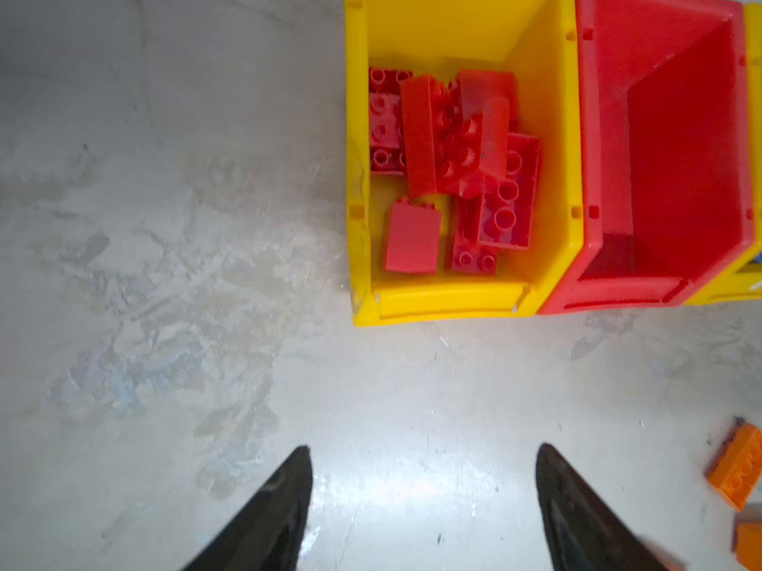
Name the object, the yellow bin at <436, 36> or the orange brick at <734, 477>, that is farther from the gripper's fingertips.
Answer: The orange brick
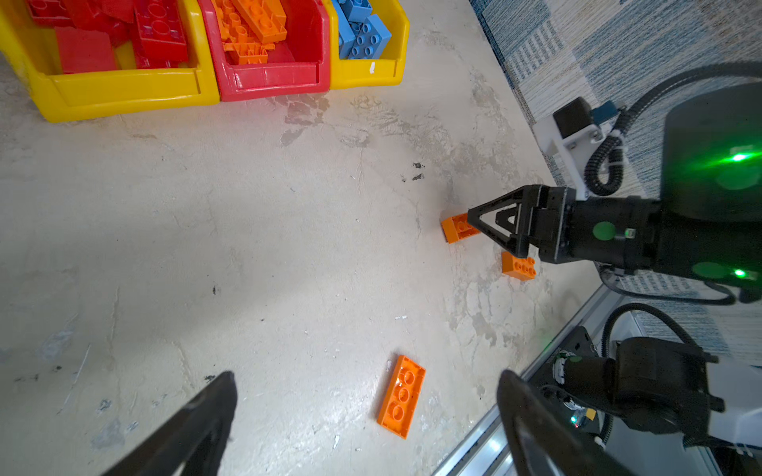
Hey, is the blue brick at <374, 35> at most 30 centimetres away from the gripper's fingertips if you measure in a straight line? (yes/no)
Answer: No
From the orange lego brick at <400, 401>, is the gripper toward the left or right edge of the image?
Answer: Left
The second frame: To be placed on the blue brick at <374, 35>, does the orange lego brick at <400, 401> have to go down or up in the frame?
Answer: Up
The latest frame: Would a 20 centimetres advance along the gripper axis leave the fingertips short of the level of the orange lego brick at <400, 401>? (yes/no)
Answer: No
